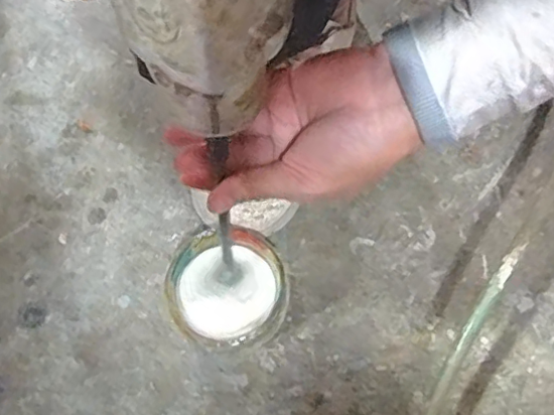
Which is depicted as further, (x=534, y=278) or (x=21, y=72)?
(x=21, y=72)

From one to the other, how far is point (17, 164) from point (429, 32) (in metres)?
0.355

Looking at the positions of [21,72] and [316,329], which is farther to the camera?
[21,72]

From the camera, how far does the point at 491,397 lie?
398mm

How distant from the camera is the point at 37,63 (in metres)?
0.500

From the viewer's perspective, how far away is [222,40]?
188 mm

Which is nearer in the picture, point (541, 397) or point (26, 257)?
point (541, 397)

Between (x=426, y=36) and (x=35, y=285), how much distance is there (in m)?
0.337

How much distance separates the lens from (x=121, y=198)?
1.503ft

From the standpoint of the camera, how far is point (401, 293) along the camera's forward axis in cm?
42.5

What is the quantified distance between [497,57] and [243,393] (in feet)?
0.915

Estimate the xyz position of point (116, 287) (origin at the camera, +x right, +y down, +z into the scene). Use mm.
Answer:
(-121, 60, 434)

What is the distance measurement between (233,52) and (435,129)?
107 mm

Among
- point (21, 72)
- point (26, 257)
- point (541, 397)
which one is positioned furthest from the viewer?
point (21, 72)

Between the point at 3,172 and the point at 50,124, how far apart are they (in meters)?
0.055

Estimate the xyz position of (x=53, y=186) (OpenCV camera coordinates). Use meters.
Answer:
(-0.180, -0.017, 0.463)

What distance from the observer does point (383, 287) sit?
1.399 feet

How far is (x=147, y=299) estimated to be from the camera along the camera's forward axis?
430mm

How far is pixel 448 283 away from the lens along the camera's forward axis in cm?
42.5

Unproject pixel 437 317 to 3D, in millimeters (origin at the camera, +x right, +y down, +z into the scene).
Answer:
(117, 80, 416)

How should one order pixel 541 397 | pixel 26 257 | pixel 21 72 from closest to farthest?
pixel 541 397
pixel 26 257
pixel 21 72

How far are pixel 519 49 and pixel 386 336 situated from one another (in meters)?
0.237

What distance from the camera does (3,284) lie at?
43.6 cm
